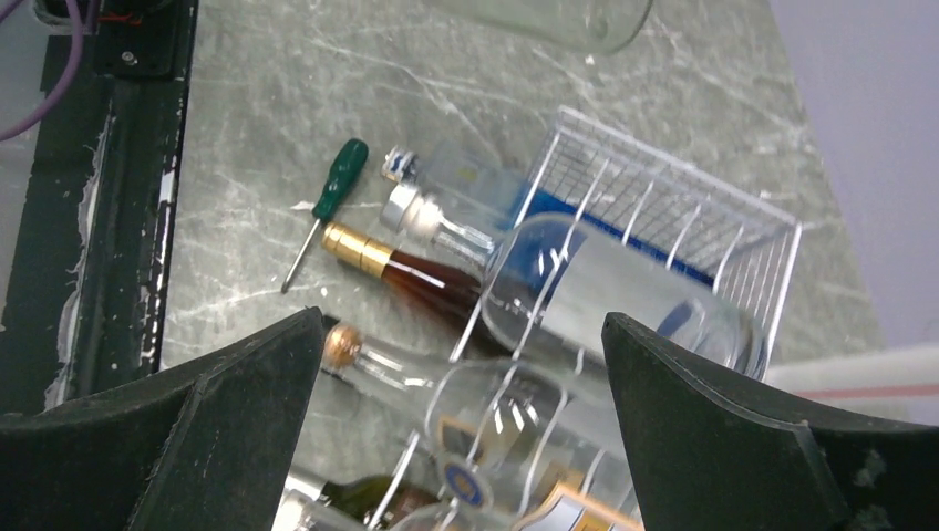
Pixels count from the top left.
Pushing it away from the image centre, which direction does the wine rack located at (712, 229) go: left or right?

right

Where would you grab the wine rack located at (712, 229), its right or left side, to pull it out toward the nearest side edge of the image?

right

